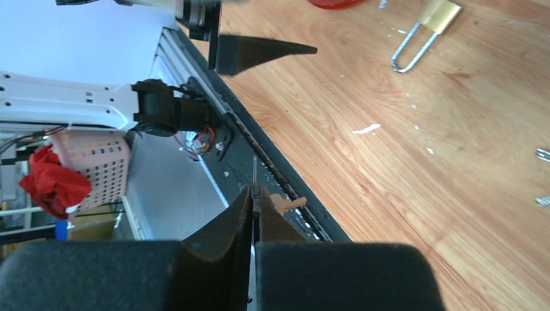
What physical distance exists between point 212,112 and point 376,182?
33.8 centimetres

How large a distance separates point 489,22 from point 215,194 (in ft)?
1.525

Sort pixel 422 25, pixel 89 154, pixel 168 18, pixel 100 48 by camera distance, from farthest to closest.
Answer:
pixel 89 154 → pixel 168 18 → pixel 100 48 → pixel 422 25

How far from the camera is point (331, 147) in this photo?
14.42 inches

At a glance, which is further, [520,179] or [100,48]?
[100,48]

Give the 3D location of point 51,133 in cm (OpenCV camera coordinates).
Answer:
(-56.7, -5.5, 71.9)

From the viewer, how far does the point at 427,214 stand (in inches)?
11.33

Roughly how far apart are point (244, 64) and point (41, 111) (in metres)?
0.340

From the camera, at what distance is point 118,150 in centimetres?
82.2

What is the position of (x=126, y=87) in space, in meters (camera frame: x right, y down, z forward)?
(-0.227, -0.104, 0.439)

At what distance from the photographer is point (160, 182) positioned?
743mm

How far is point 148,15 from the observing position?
68.2cm

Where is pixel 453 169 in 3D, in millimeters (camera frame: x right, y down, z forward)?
(164, 13, 270)

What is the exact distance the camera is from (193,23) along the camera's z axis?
194 millimetres

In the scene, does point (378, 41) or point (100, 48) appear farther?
point (100, 48)

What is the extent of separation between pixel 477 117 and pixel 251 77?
32.2cm

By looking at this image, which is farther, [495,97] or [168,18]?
[168,18]

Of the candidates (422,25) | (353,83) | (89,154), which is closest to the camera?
(422,25)

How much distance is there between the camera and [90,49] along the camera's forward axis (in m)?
0.657

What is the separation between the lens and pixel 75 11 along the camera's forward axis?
593 millimetres

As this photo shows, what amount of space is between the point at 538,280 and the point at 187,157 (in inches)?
22.52

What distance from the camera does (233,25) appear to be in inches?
20.05

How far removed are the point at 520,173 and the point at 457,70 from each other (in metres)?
0.101
